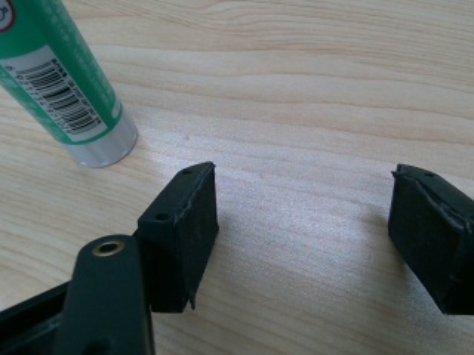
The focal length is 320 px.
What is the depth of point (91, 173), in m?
0.117
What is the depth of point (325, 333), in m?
0.092
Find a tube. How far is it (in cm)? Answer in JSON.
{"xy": [54, 82], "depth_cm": 8.7}
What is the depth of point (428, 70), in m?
0.145
